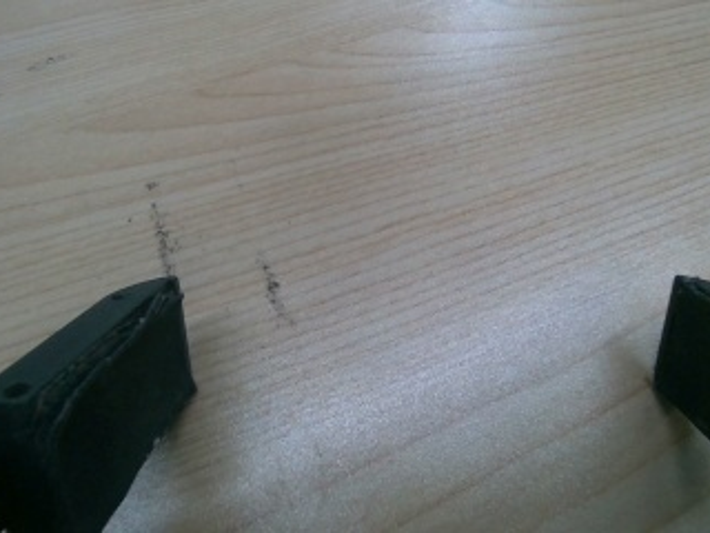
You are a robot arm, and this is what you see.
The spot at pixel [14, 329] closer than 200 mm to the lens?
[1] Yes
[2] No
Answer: 1
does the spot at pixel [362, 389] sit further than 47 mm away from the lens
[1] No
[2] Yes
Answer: 2
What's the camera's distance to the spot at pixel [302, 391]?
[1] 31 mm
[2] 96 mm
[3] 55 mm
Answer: 2
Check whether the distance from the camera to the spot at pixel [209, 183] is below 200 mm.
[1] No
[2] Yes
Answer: 2
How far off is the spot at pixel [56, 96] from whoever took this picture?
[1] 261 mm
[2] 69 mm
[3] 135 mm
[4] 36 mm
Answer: 3
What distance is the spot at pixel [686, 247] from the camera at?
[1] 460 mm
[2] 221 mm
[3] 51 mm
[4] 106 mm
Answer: 4
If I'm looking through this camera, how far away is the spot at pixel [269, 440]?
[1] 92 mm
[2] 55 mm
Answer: 1
